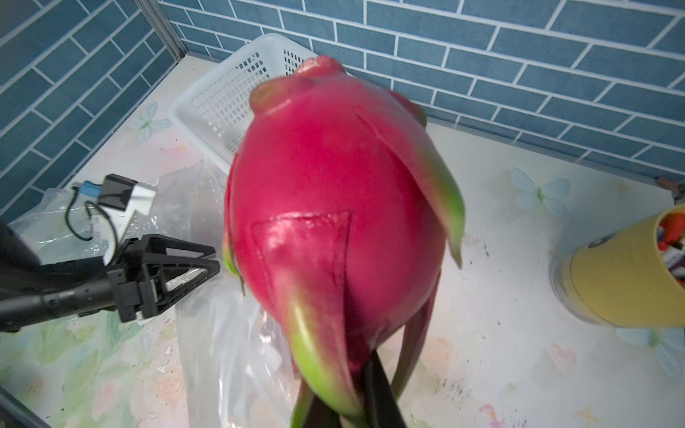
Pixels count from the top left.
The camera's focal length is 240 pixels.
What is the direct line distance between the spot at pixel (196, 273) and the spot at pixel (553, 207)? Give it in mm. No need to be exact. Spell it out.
five hundred ninety-eight millimetres
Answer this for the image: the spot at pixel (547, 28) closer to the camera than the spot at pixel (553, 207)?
yes
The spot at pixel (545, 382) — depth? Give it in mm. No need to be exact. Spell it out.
three hundred thirty-seven millimetres
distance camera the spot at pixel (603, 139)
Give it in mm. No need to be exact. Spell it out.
four hundred fourteen millimetres
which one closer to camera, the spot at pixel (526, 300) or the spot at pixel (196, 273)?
the spot at pixel (196, 273)
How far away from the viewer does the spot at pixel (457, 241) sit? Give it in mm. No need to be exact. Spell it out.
eighty-one millimetres
